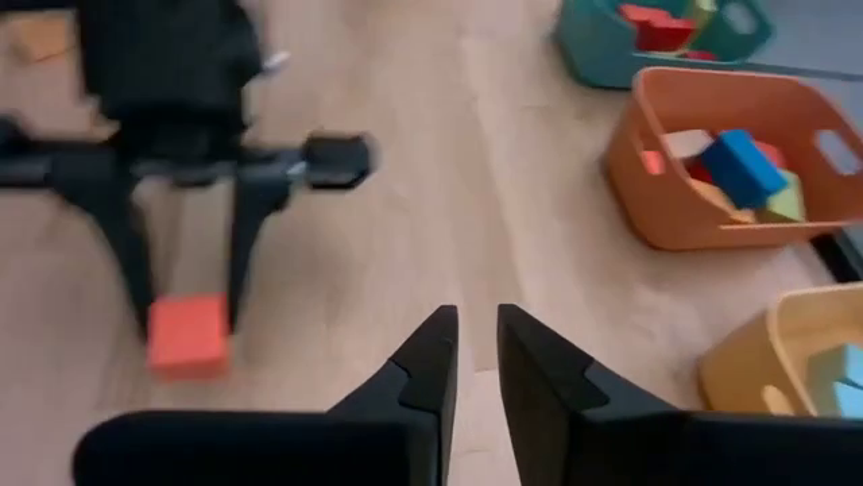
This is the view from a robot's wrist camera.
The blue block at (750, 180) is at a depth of 13.5 inches.
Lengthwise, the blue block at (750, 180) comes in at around 2.4 inches.
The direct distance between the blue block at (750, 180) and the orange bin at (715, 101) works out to 3.6 inches.
